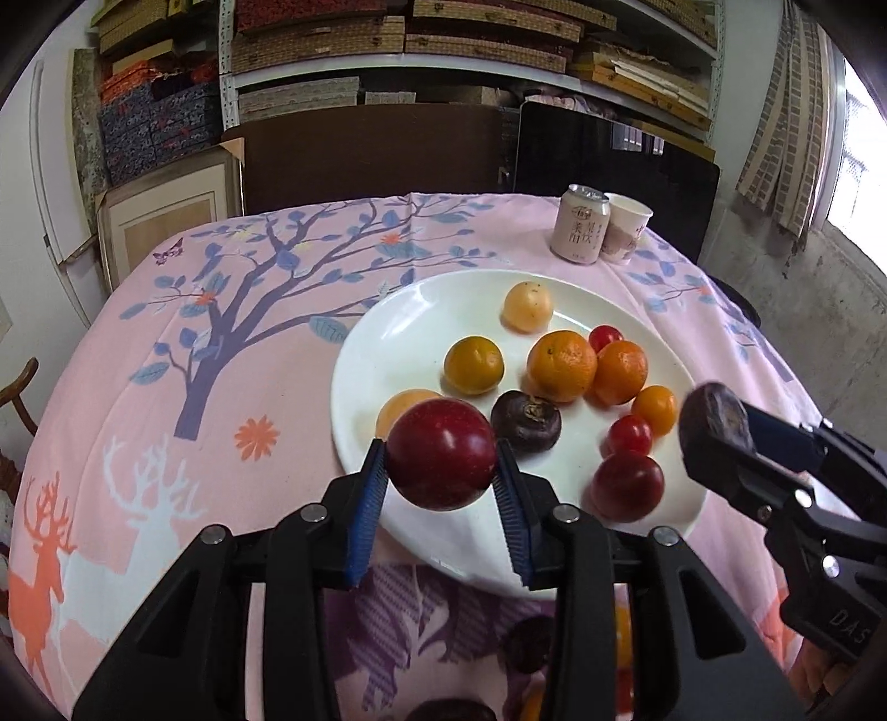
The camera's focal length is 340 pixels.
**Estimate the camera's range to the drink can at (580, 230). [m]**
0.359

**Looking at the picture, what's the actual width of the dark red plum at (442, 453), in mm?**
35

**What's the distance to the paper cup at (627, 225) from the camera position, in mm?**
359

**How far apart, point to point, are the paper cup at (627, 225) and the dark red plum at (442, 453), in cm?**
40.8

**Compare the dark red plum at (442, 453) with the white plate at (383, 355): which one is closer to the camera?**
dark red plum

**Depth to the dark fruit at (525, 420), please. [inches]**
7.3

